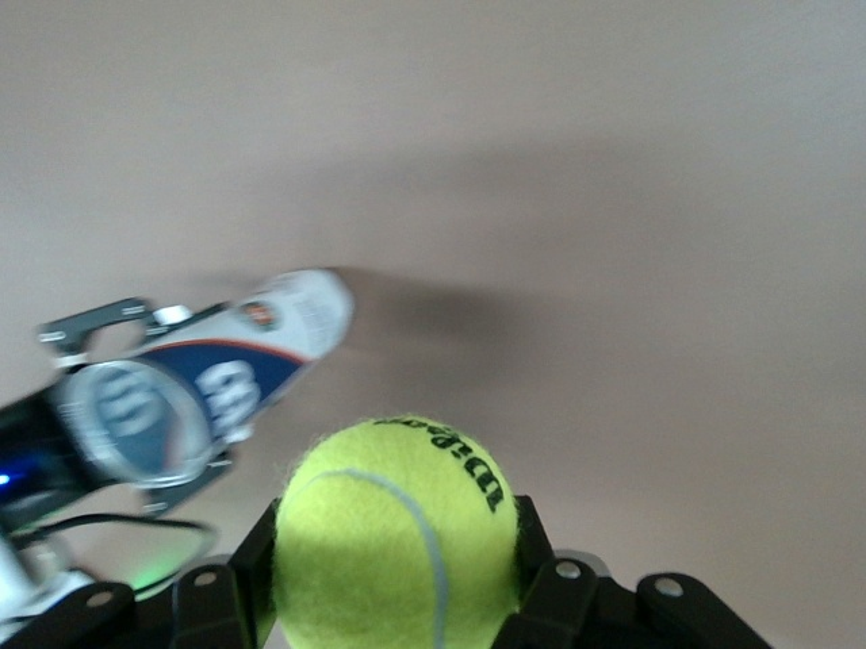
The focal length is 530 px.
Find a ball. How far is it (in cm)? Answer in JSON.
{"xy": [397, 534], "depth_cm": 11.9}
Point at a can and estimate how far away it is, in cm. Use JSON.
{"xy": [203, 384], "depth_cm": 29.0}
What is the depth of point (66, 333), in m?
0.328
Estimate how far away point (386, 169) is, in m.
0.390
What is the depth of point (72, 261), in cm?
57.5
